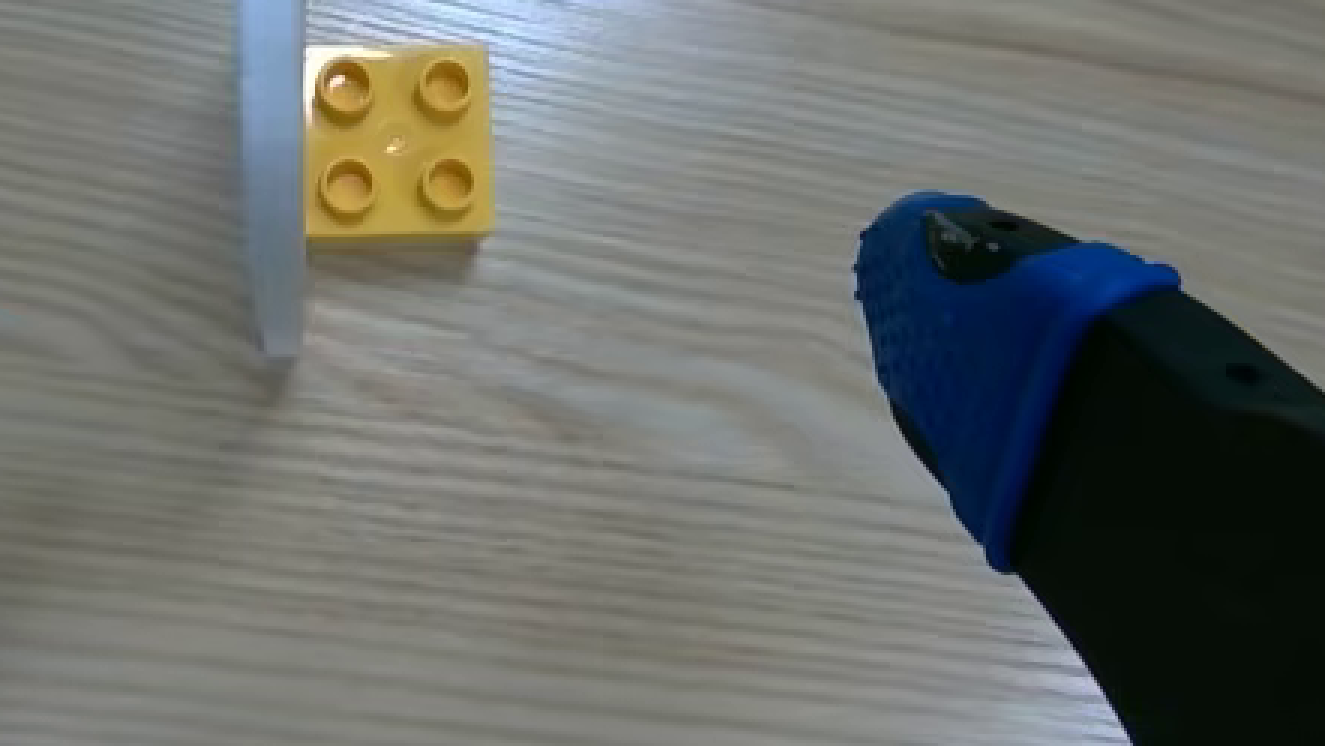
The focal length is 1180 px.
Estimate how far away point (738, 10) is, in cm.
23.5
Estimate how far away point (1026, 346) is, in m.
0.09
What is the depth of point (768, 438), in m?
0.22
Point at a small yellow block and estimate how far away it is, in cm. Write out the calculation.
Position in the image: (397, 115)
Endpoints: (400, 46), (400, 241)
Span in pixels = 241 - 46 = 195 px
Real span ~ 3.2 cm
Depth = focal length * real span / span in pixels = 1180 * 3.2 / 195 = 19.4 cm
